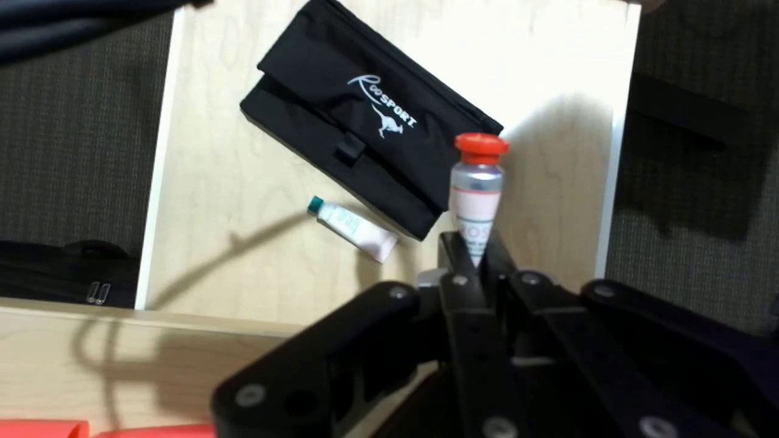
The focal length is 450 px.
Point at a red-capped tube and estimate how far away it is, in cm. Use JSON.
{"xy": [476, 201], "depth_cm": 15.4}
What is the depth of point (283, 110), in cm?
33.1
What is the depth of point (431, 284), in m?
0.135
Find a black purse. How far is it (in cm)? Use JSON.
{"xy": [365, 134], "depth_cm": 31.9}
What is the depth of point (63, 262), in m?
0.834
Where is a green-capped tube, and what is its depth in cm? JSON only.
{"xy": [356, 227], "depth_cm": 33.2}
